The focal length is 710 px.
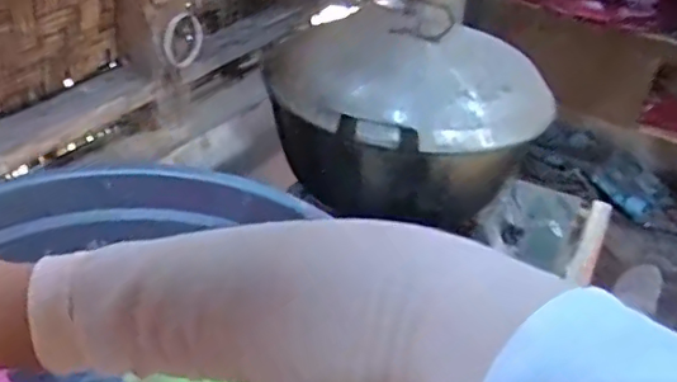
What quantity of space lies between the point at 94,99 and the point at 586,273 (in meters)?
0.89

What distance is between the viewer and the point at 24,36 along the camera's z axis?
104.3 centimetres

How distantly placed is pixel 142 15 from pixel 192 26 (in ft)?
0.34

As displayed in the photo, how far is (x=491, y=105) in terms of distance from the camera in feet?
3.25

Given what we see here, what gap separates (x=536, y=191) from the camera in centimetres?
138.2

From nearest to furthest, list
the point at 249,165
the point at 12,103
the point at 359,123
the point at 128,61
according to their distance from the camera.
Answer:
the point at 359,123 → the point at 12,103 → the point at 128,61 → the point at 249,165

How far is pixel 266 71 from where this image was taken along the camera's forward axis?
110.8 centimetres

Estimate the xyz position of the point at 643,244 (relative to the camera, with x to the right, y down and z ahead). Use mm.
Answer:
(997, 174, 2324)

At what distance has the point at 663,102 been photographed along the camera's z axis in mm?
2023

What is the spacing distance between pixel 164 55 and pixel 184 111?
12.5cm

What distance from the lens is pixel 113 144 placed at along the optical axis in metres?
1.23

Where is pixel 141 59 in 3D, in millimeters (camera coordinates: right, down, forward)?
(-331, -222, 1194)

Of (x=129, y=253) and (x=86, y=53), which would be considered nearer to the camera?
(x=129, y=253)

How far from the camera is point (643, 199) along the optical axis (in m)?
2.57

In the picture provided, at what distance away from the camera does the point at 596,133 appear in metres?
2.61

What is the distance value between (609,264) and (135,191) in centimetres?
197.4

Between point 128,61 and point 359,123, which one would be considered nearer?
point 359,123

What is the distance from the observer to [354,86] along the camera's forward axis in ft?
3.28

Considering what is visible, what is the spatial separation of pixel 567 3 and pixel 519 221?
1015 millimetres

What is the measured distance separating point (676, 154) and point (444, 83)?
158.4cm

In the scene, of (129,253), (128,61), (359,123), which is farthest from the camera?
(128,61)

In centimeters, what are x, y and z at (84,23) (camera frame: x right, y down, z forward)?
(-40.7, -26.8, 113.7)

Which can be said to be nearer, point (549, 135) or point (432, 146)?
point (432, 146)
